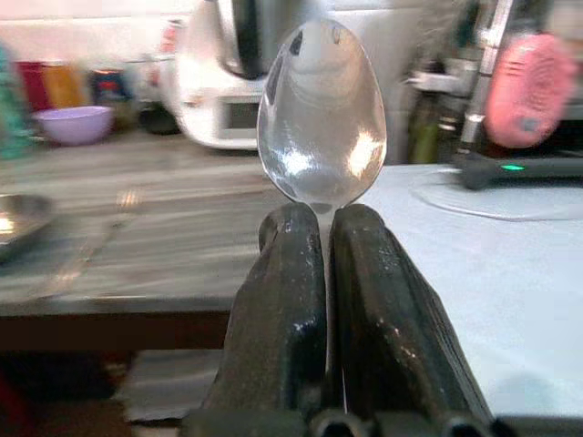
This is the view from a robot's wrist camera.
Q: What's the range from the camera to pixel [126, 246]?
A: 35.6 centimeters
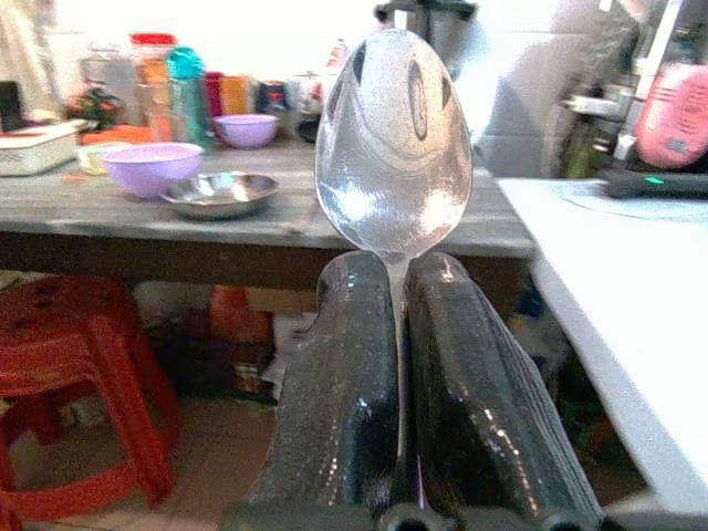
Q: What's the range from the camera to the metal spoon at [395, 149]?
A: 11.4 centimeters
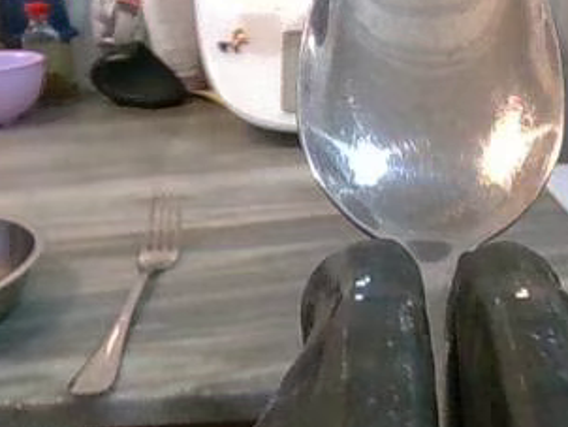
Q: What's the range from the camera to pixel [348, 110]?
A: 12.4 centimeters
